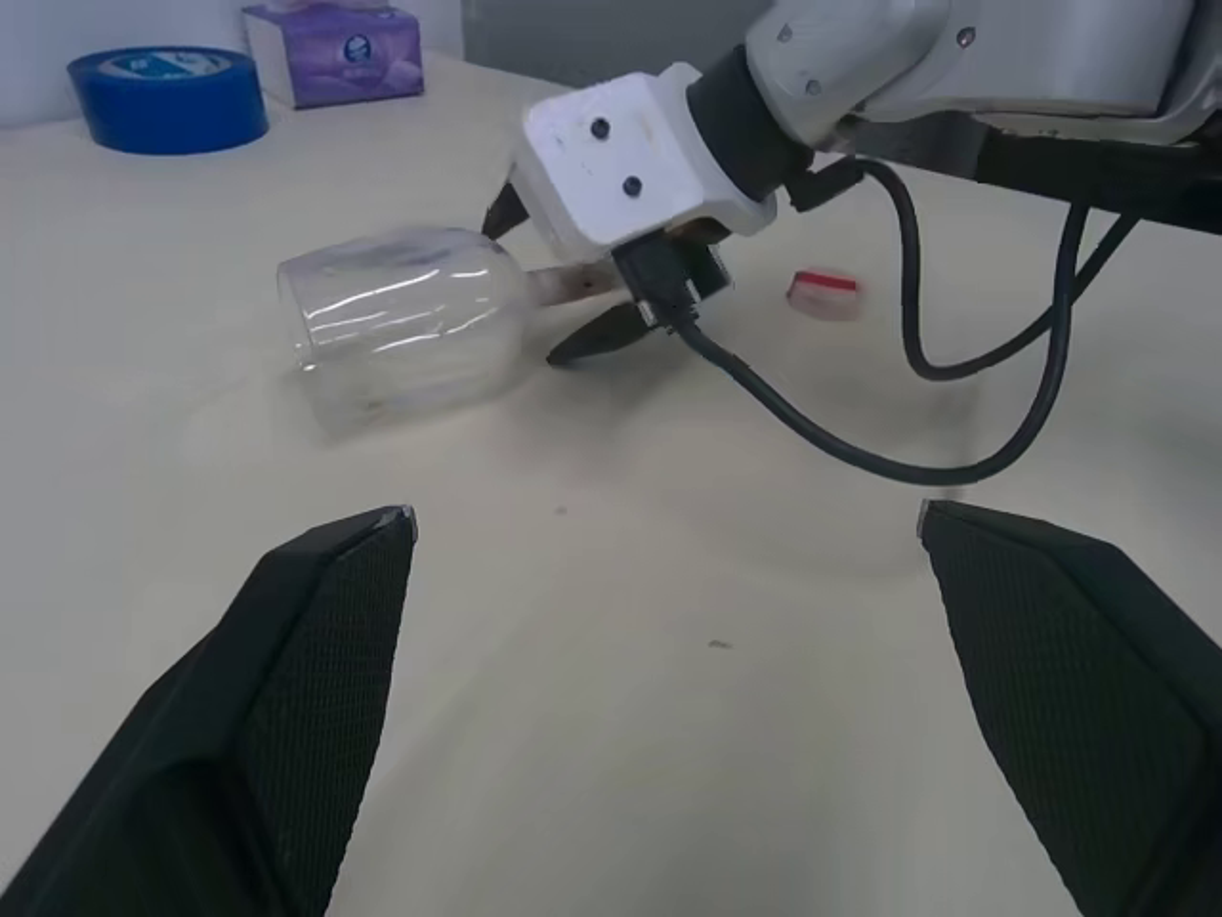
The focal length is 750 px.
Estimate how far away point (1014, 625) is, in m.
0.081
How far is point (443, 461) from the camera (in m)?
0.291
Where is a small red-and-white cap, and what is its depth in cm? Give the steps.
Location: (825, 287)
Opposite edges: (787, 295), (862, 295)
Apparent size = 862 − 787 = 75 px
Real size ≈ 4.0 cm
Distance = focal length × real size ÷ apparent size = 750 × 4.0 ÷ 75 = 40.0 cm
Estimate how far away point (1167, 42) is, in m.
0.189
